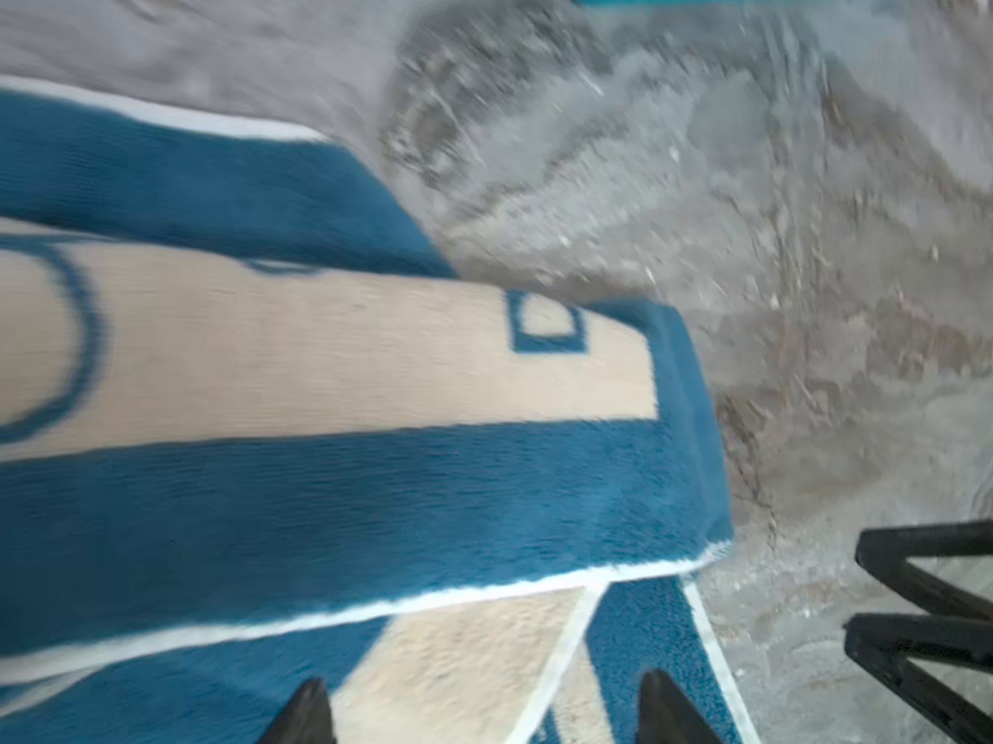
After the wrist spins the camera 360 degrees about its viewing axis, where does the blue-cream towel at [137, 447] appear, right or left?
Left.
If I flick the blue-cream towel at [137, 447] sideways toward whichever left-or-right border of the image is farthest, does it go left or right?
Right.
